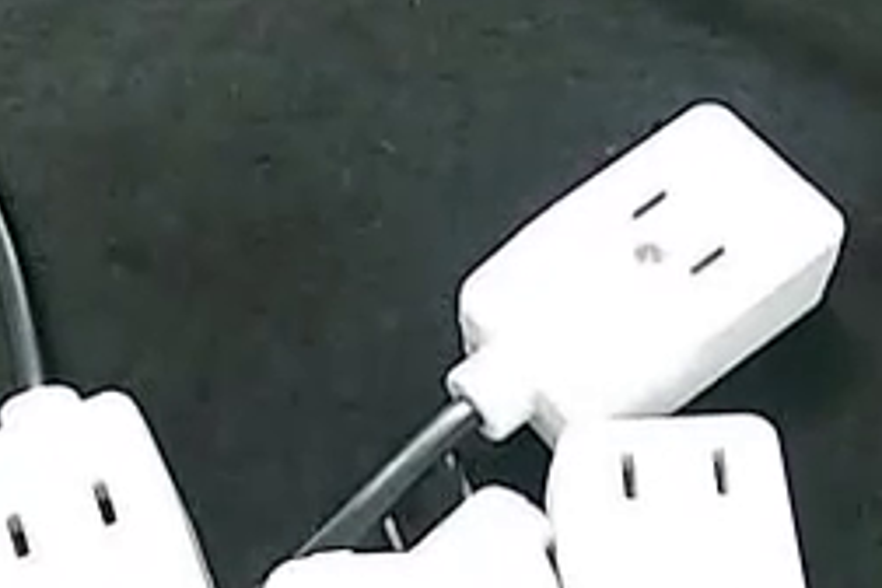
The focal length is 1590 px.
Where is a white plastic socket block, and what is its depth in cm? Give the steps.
Position in the image: (691, 253)
Edges: (476, 410), (796, 173)
Span in pixels = √((796 − 476)² + (410 − 173)²) = 398 px
Actual span ≈ 5.4 cm
Distance from the camera = focal length × actual span ÷ span in pixels = 1590 × 5.4 ÷ 398 = 21.6 cm
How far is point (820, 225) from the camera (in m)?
0.213
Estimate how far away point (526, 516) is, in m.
0.206
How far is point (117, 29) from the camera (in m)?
0.260
